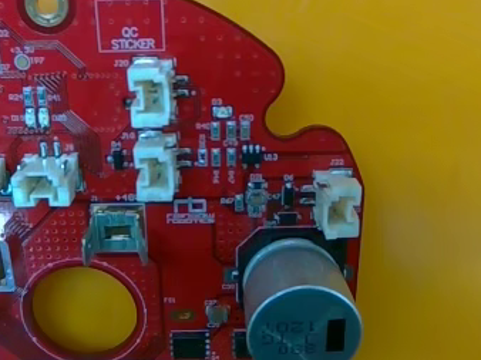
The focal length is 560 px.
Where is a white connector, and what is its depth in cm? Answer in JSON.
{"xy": [337, 189], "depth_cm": 8.6}
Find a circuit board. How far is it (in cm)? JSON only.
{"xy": [155, 143], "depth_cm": 8.6}
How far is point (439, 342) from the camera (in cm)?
10.6
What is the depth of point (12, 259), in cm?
9.3
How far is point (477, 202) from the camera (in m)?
0.100
